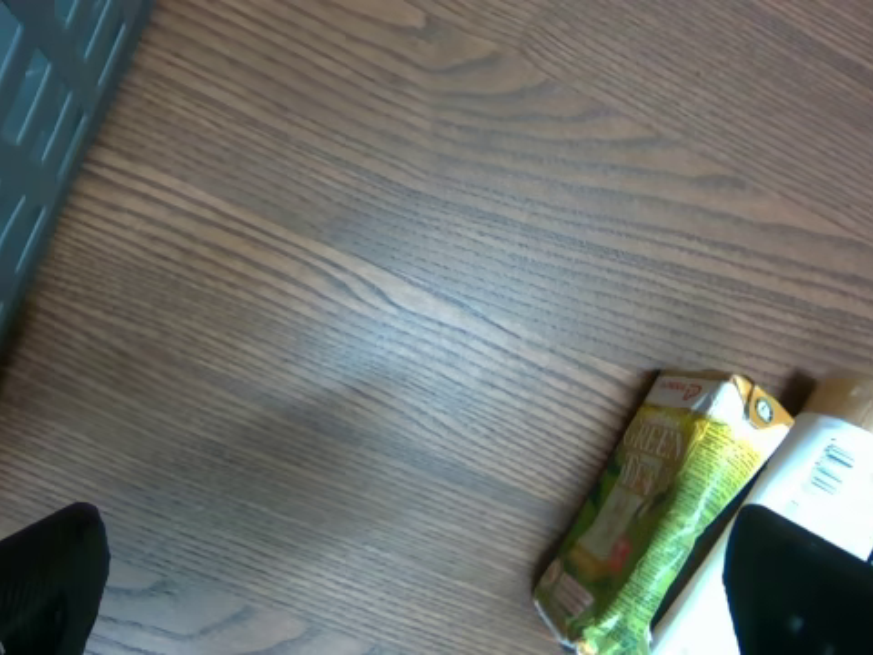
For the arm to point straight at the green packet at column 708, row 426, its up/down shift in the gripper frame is 7 cm down.
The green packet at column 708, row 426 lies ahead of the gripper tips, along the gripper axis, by 13 cm.
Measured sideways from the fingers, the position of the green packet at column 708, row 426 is 13 cm right.
